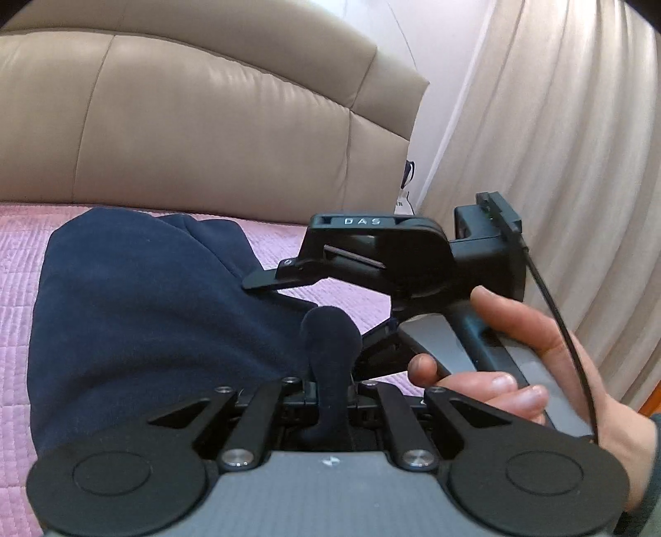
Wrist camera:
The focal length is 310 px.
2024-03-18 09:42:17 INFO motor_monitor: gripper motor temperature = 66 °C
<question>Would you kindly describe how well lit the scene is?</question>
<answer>Fairly evenly lit, with soft indoor light.</answer>
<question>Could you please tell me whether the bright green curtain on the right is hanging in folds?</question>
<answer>It hangs in folds, but it's beige.</answer>
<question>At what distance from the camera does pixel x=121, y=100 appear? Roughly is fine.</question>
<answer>About 35cm.</answer>
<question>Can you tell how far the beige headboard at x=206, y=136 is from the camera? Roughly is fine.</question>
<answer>About 49cm.</answer>
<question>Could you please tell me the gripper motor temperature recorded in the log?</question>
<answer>The log records a gripper motor temperature of 66 °C.</answer>
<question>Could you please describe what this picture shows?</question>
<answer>A hand holds a black and grey gripper device near folded dark navy fabric on a pink quilted bed, with a padded headboard and a curtain behind.</answer>
